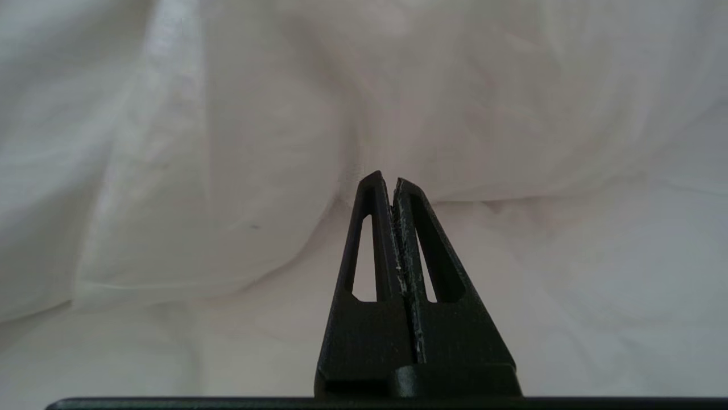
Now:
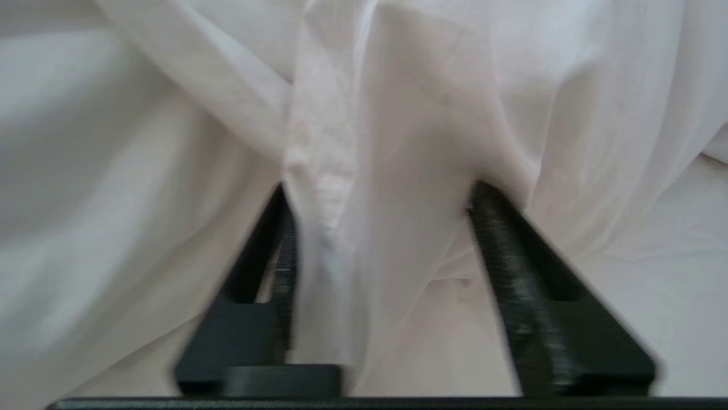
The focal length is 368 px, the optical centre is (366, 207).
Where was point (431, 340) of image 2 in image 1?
hidden
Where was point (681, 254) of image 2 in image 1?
out of view
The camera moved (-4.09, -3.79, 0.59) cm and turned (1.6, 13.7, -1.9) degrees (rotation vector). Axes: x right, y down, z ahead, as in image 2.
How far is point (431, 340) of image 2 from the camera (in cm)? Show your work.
In image 1: hidden, so can't triangulate
Depth ≈ 20.4 cm
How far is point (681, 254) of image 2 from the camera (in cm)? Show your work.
In image 1: out of view, so can't triangulate
Depth ≈ 29.6 cm
